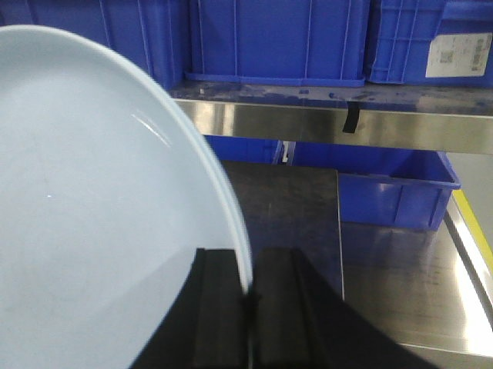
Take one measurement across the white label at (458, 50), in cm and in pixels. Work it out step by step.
Physical size ~ 7.6 cm
Endpoints: (458, 34), (459, 77)
Size in pixels = sqrt((459 - 458)**2 + (77 - 34)**2) = 43 px
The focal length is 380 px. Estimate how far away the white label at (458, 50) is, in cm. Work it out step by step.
Depth = focal length * physical size / size in pixels = 380 * 7.6 / 43 = 67.2 cm
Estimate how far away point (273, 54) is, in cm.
73.1
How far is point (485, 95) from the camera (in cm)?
65.5
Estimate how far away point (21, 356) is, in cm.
15.4
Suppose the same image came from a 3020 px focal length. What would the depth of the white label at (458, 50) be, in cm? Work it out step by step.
Depth = focal length * physical size / size in pixels = 3020 * 7.6 / 43 = 533.8 cm
